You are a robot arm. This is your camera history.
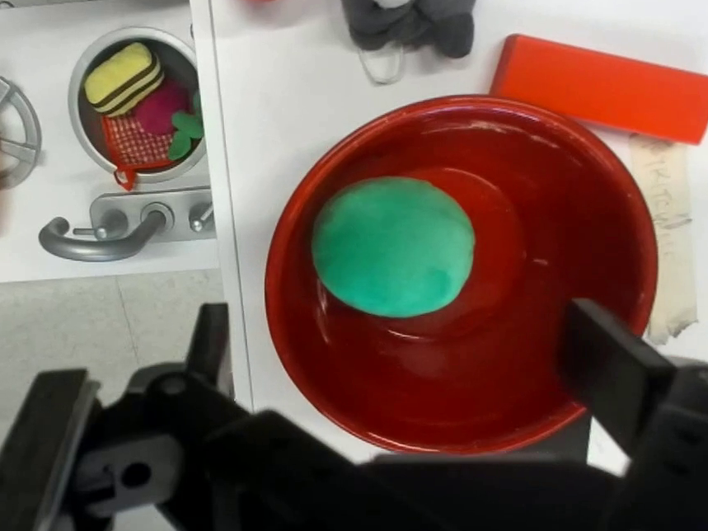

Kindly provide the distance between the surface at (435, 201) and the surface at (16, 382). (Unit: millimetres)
1228 millimeters or so.
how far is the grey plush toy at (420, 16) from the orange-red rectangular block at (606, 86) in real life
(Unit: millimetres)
My estimate is 88 millimeters.
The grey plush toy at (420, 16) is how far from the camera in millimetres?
256 millimeters.
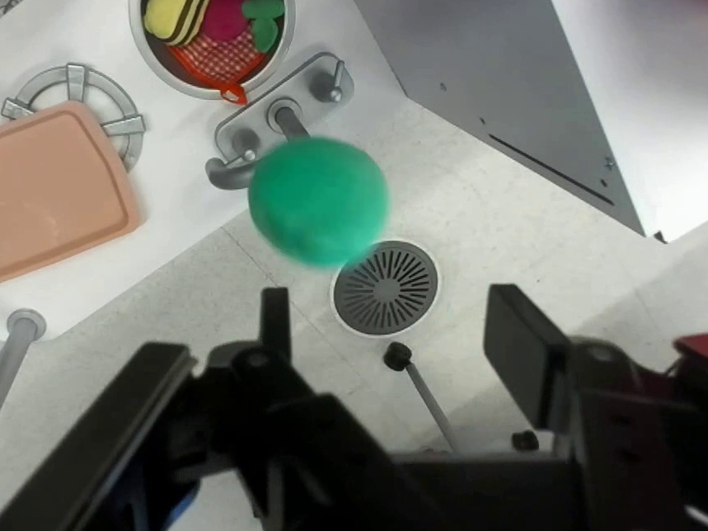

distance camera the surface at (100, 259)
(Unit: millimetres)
About 656 millimeters.
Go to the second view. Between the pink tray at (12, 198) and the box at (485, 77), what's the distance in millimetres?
Around 475 millimeters, point to point.
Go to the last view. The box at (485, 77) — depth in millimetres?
About 403 millimeters.
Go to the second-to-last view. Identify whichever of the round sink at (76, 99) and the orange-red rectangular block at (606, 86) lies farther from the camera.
I'd go with the round sink.
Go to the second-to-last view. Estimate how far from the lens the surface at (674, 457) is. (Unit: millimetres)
I'd say 96 millimeters.
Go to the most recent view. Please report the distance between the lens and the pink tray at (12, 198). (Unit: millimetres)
That's 588 millimeters.
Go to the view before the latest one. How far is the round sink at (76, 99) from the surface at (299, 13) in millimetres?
It's about 449 millimeters.
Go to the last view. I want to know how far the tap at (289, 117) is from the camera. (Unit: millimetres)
Maybe 599 millimeters.
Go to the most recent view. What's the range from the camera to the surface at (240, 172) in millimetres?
Maybe 503 millimeters.
